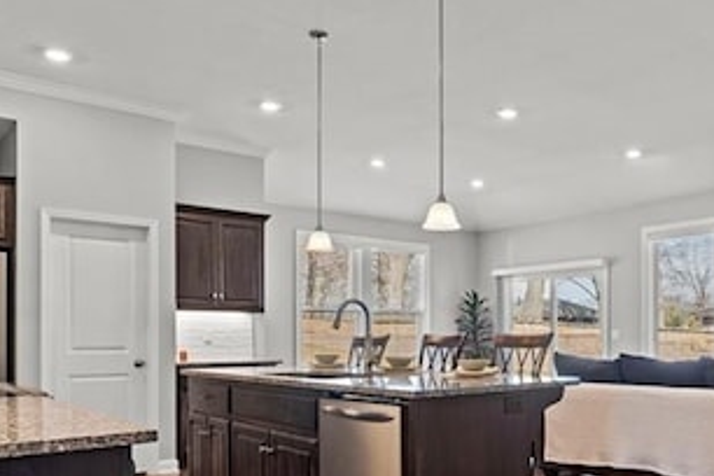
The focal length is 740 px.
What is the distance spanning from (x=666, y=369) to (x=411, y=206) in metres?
5.10

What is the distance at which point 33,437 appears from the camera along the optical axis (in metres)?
1.59

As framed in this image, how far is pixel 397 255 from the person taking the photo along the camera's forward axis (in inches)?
389

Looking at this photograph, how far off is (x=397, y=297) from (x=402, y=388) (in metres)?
6.94

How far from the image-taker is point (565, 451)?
503 cm

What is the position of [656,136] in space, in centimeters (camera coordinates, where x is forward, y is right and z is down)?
(645, 270, -91)

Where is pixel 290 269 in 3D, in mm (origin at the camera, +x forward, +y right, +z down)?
(8645, -705, 388)

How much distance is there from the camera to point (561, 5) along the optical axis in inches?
159

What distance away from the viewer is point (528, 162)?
764 centimetres

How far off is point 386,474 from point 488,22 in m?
2.66

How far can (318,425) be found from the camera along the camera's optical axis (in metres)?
3.31

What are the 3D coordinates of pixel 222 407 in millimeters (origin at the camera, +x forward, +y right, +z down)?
(4342, -750, 985)

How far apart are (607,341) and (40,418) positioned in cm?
758

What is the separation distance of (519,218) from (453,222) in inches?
229

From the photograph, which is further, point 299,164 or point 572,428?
point 299,164

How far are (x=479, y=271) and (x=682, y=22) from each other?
6470 mm

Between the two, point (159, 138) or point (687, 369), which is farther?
point (159, 138)

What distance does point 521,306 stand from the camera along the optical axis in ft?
31.9

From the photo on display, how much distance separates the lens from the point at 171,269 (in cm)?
617

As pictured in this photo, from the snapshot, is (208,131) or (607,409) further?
(208,131)

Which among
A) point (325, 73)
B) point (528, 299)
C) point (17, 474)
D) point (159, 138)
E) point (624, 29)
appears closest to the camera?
point (17, 474)

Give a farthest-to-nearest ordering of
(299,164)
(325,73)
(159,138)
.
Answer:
(299,164) > (159,138) > (325,73)

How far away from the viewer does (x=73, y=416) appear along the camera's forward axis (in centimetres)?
198
